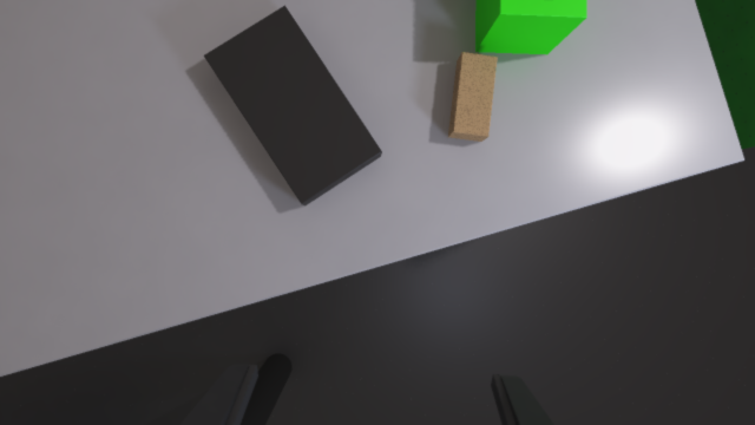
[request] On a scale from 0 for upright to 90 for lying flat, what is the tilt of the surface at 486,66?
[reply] 90 degrees
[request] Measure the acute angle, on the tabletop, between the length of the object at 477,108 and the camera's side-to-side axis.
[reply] 83 degrees
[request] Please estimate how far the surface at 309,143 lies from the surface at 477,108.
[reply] 16.6 cm
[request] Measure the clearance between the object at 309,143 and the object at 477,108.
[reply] 7.2 cm
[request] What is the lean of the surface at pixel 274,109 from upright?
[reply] 90 degrees
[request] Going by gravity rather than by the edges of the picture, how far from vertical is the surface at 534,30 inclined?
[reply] 0 degrees
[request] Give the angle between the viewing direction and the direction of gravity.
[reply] 3 degrees
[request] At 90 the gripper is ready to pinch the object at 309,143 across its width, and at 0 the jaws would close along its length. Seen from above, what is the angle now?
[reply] 54 degrees
